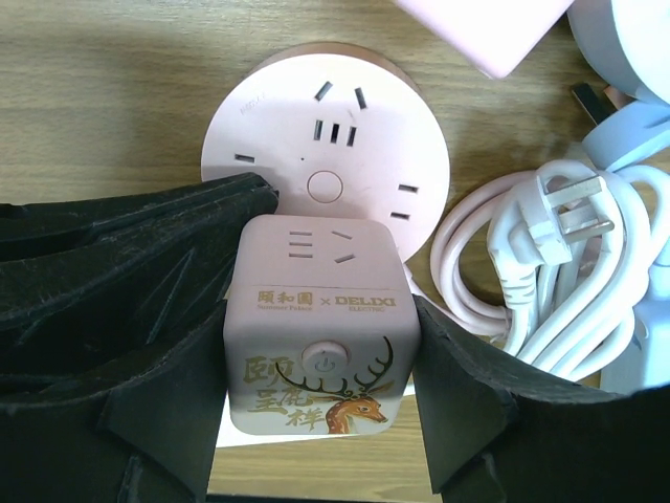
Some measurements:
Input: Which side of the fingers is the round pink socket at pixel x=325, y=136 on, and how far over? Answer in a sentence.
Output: Seen from the wrist camera, the round pink socket at pixel x=325, y=136 is offset from the fingertips by 1mm right.
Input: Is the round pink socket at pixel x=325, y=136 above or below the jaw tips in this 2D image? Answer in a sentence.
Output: In the 2D image, the round pink socket at pixel x=325, y=136 is above the jaw tips.
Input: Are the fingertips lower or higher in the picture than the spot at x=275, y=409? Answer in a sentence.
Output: In the picture, the fingertips appear higher than the spot at x=275, y=409.
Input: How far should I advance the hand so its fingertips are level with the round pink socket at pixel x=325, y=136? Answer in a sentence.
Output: Counting only the direction the gripper points, the round pink socket at pixel x=325, y=136 is ahead of the jaw tips by 53mm.
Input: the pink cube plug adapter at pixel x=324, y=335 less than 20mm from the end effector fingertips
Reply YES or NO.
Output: NO
